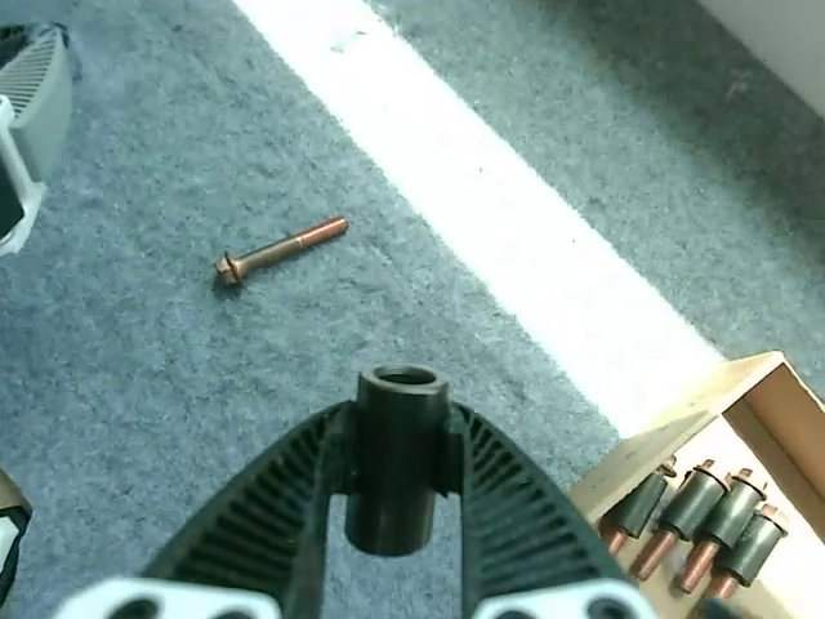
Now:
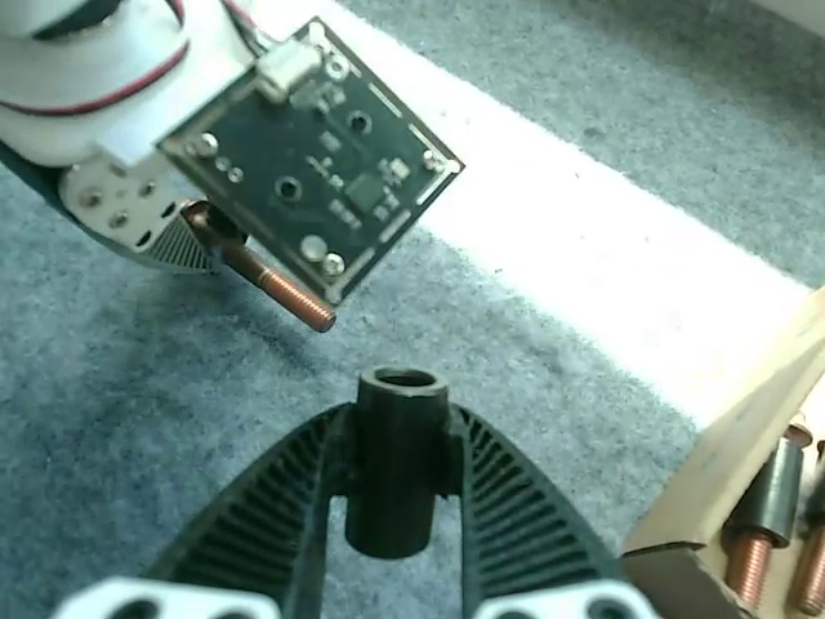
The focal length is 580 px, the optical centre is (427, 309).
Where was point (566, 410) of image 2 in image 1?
[520, 426]
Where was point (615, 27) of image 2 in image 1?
[641, 96]
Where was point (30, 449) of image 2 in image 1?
[177, 405]
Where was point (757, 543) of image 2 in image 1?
[618, 533]
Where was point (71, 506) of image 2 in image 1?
[202, 445]
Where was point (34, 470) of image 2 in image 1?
[180, 419]
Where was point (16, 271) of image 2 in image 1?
[164, 277]
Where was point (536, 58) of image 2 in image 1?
[566, 124]
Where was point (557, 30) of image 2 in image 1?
[590, 95]
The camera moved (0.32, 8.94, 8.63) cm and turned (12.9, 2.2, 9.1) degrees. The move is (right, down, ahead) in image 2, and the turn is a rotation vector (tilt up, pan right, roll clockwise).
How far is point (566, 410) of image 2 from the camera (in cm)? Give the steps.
Same point in image 1: (520, 426)
Lens distortion: small
With the camera's turn undone = (520, 426) rotated by (-12.9, -2.2, -9.1) degrees = (532, 553)
Shift in y = 553 - 410 = 143 px
Pixels from centre = 553 - 309 = 244 px
Depth = (focal length * move down - pixels from centre * move ahead) / shift = (580 * 8.94 - 244 * 8.63) / 143 = (5185.2 - 2105.72) / 143 = 3079.48 / 143 = 21.5 cm
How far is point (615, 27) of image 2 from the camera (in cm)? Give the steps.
Same point in image 1: (641, 96)
Lens distortion: small
With the camera's turn undone = (641, 96) rotated by (-12.9, -2.2, -9.1) degrees = (581, 210)
Shift in y = 210 - 27 = 183 px
Pixels from centre = 210 - 309 = -99 px
Depth = (focal length * move down - pixels from centre * move ahead) / shift = (580 * 8.94 - (-99) * 8.63) / 183 = (5185.2 - (-854.37)) / 183 = 6039.57 / 183 = 33.0 cm
